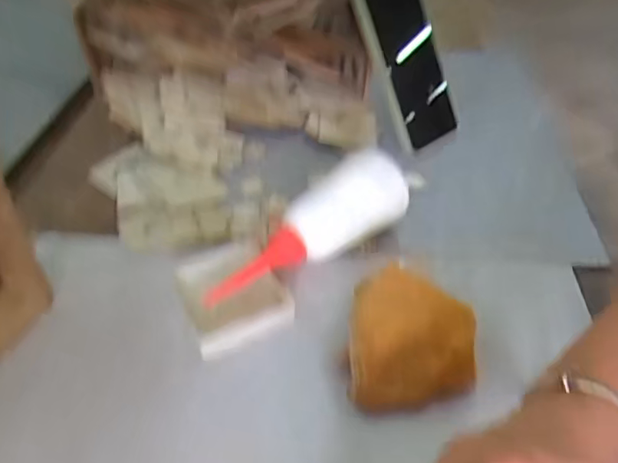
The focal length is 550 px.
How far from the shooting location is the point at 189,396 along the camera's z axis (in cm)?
32.8

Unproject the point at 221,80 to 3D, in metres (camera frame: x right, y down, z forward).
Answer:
(-0.090, -0.156, 0.565)

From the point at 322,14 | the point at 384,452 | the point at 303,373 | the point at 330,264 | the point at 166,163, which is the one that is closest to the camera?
the point at 384,452

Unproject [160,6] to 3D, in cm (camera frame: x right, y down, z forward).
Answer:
(-14.4, -21.9, 53.0)

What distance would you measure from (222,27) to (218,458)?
1.399ft

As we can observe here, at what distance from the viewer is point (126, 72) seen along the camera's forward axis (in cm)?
56.9

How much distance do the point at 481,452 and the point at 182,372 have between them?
0.628ft

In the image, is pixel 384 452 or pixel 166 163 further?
pixel 166 163

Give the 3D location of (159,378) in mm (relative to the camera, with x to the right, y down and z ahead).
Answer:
(-92, 90, 336)

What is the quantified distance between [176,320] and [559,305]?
10.54 inches

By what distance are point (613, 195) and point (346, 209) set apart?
137.0 cm

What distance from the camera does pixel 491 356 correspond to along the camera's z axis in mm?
353

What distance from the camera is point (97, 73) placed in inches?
22.27

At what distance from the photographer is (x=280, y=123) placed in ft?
1.90

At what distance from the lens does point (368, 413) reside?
12.58 inches

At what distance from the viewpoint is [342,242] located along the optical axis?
419mm

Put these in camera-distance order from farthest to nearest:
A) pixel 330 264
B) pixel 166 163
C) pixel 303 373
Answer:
pixel 166 163 → pixel 330 264 → pixel 303 373

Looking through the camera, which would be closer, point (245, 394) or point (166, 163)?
point (245, 394)

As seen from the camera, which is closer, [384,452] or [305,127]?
[384,452]

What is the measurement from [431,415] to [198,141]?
1.168ft

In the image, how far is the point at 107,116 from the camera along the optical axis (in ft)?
1.85

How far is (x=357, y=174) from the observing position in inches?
17.10

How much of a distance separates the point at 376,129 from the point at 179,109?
0.20 m
